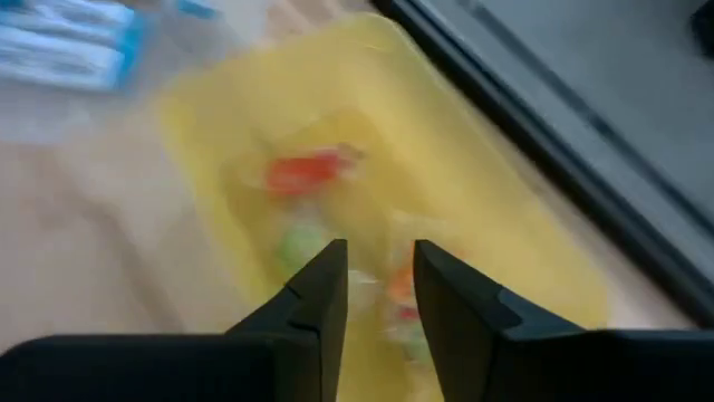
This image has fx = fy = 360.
Looking at this photo, what's the depth of the surface at 551,277 (mm)? Roughly is fine. -> 180 mm
Of the surface at 474,80 and the surface at 336,51, which is a longer way from the camera? -> The surface at 474,80
Tell me the distance from the viewpoint to the surface at 713,127. In mm, please. Roughly is fine. -> 1428 mm
I'd like the distance from the camera to the surface at 232,264. In mm, please. Roughly is fine. -> 199 mm
Which one is more distant from the lens: the surface at 428,216 or the surface at 671,125? -> The surface at 671,125
How far is it from the surface at 713,127 over to the surface at 428,216 (mm)? Roughly is fine. -> 1856 mm
How far is the surface at 232,264 located from the surface at 671,125 (mm)? Roughly is fine. -> 1813 mm
Measure the surface at 336,51 to the surface at 551,277, straight line. In mm, please. Roughly is fine. -> 161 mm
